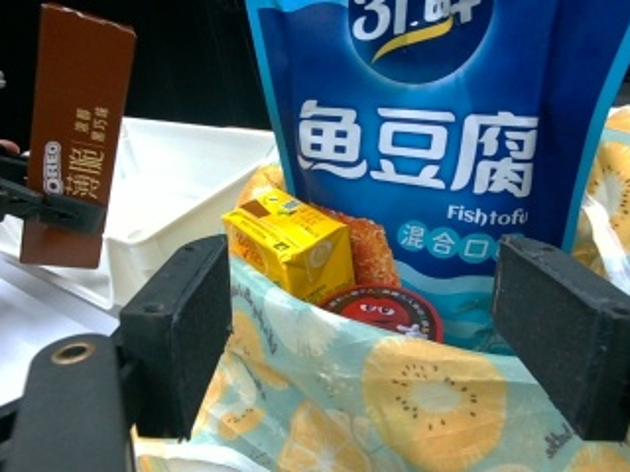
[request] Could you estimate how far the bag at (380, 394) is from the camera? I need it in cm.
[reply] 15.0 cm.
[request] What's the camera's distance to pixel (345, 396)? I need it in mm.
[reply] 155 mm.
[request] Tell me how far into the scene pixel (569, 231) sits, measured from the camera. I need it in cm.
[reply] 18.0 cm.
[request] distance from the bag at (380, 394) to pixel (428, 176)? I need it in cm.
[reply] 10.3 cm.
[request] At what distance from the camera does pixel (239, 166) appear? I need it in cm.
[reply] 46.2 cm.
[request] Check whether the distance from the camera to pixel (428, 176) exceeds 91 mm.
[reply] Yes.
